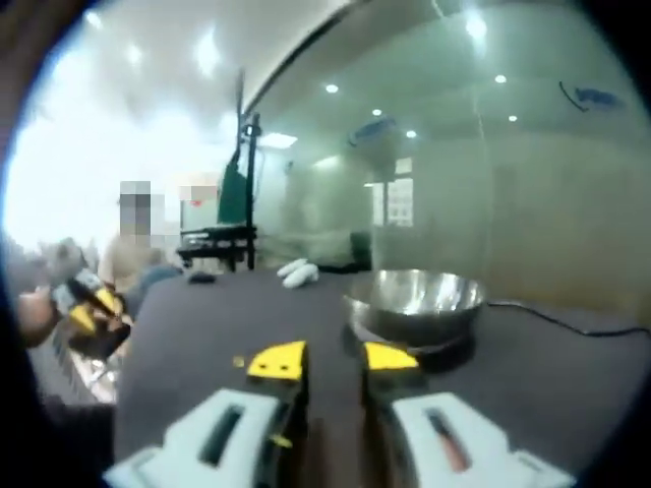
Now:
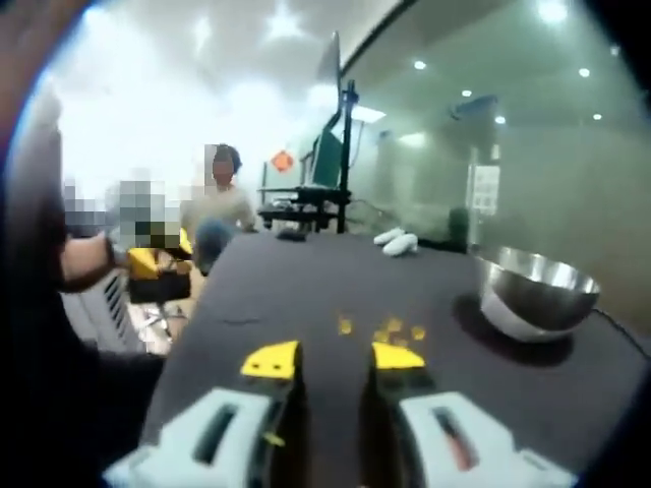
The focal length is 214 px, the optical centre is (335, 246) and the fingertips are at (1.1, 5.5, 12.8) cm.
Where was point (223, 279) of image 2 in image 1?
[150, 325]
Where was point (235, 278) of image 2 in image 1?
[160, 323]
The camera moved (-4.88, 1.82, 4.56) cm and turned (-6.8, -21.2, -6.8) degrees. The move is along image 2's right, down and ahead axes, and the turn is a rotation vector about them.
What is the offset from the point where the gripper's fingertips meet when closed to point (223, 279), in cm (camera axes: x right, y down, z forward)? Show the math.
Match in image 1: (150, 325)
Lens distortion: too large to triangulate
Estimated depth ≈ 31.1 cm
Right of the camera ≈ -18.2 cm
Down from the camera ≈ 5.3 cm
From the fingertips = (right, down, depth) - fingertips = (-18.2, 5.3, 31.1) - (1.1, 5.5, 12.8) = (-19.3, -0.2, 18.3) cm
Is that point where the fingertips would close? no
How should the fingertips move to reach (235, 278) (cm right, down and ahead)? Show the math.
Match in image 1: (160, 323)
Lens distortion: too large to triangulate
Estimated depth ≈ 32.1 cm
Right of the camera ≈ -16.3 cm
Down from the camera ≈ 5.1 cm
From the fingertips = (right, down, depth) - fingertips = (-16.3, 5.1, 32.1) - (1.1, 5.5, 12.8) = (-17.4, -0.4, 19.3) cm
Is that point where the fingertips would close? no
